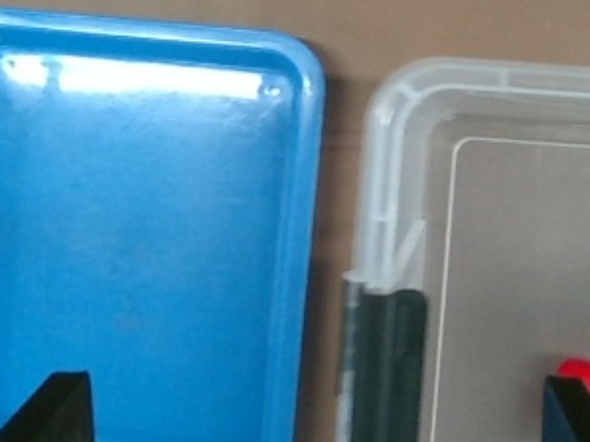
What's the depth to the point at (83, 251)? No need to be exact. Approximately 55 cm
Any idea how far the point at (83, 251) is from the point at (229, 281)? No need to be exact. Approximately 11 cm
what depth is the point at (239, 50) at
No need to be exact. Approximately 48 cm
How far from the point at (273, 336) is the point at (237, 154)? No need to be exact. Approximately 12 cm
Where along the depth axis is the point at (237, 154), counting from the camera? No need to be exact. Approximately 52 cm
